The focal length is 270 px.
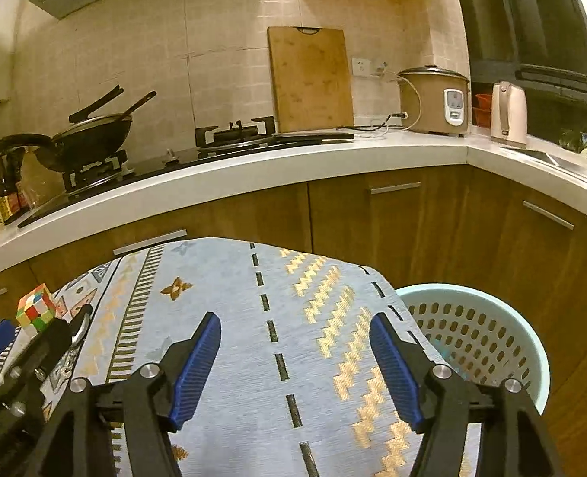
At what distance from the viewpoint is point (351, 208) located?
529 mm

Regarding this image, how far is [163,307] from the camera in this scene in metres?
0.27

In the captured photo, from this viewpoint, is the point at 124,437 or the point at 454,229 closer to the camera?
the point at 124,437

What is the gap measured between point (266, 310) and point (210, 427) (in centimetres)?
12.5

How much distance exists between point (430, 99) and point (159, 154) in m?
0.95

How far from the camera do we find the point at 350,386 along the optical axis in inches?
6.57

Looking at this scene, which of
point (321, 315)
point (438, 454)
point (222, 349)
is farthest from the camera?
point (321, 315)

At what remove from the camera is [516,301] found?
1.593 feet

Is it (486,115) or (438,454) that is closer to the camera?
(438,454)

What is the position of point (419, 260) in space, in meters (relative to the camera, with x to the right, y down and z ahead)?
(0.344, 0.056, 0.669)

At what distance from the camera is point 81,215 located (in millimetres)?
340

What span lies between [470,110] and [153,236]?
135.4cm

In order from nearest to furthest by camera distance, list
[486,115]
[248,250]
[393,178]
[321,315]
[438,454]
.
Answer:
[438,454]
[321,315]
[248,250]
[393,178]
[486,115]

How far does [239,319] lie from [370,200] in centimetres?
39.3

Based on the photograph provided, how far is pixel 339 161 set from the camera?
463mm

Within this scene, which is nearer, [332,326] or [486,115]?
[332,326]

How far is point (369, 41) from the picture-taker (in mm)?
897

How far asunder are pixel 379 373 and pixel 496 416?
0.13m

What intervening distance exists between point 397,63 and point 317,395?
4.307 ft

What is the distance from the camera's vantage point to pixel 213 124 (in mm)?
878

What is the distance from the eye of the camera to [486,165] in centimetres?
50.3

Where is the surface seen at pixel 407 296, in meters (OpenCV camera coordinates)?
(0.164, 0.082, 0.352)

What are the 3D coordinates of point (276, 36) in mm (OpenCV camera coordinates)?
(-65, -761, 791)
